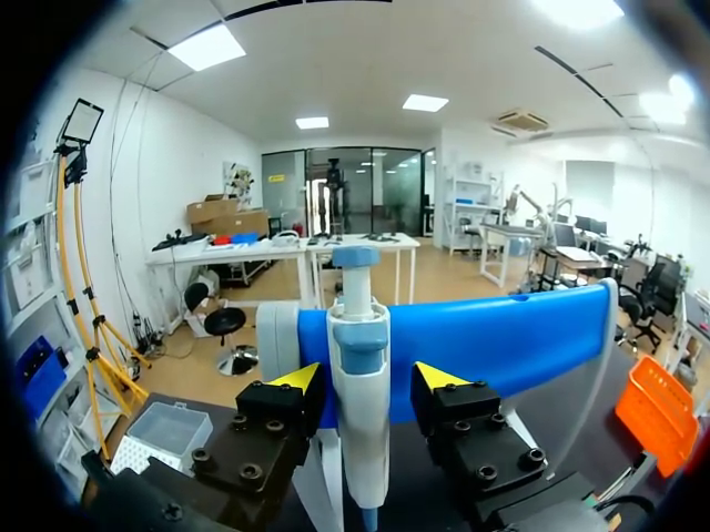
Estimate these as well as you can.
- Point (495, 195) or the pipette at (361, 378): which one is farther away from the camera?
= point (495, 195)
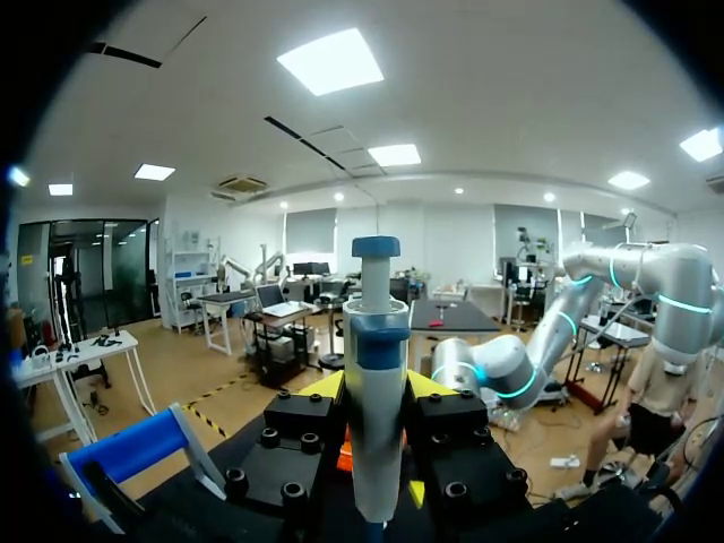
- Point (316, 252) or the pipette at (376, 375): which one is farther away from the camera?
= point (316, 252)
